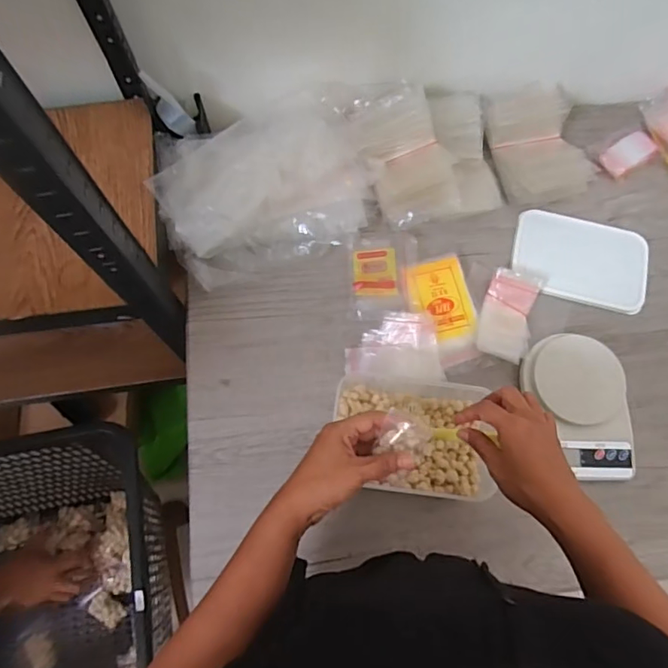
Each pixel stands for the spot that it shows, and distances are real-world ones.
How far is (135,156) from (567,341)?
597 millimetres

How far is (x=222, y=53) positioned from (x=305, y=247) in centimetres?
27.3

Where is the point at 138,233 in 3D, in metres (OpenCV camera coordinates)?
(-0.240, -0.124, 0.629)

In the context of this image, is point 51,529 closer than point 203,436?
No

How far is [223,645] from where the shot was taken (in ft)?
1.291

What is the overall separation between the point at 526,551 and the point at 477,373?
0.223 meters

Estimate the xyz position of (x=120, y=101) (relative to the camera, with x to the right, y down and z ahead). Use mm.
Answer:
(-283, -308, 680)

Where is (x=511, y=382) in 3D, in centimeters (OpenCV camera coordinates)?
(23.5, 6.4, 67.7)

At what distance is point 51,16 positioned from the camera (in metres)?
0.594

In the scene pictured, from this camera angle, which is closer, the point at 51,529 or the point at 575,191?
the point at 575,191

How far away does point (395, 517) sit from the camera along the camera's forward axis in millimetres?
612

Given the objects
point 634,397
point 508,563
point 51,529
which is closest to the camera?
point 508,563

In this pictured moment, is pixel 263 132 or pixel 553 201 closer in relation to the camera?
pixel 263 132

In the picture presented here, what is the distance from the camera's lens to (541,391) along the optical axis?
0.640m

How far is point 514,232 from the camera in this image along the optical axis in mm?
729

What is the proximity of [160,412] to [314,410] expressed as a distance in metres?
0.674

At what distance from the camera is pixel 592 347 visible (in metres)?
0.635

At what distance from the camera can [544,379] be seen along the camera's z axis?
64.0cm

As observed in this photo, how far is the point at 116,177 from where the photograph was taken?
66.1cm

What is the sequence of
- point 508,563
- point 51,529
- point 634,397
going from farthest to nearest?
point 51,529, point 634,397, point 508,563

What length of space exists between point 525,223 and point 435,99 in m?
0.224

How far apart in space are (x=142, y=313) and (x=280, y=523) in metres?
0.312

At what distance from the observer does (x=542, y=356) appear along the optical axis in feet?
2.108
